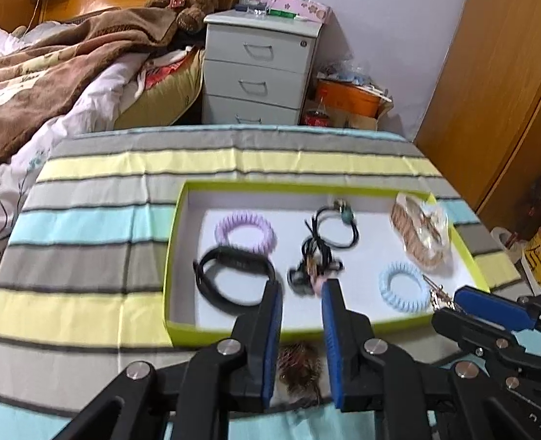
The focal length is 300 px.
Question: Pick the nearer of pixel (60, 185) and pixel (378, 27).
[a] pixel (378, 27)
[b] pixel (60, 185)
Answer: b

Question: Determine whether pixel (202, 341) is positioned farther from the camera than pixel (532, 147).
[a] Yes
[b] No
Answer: b

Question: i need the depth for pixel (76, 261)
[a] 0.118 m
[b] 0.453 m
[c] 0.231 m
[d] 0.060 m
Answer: c

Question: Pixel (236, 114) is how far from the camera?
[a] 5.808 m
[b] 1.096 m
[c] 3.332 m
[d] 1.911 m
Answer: b

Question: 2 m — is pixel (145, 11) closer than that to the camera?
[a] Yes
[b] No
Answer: a

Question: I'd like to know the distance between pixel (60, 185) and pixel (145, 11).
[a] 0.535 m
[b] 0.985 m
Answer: b

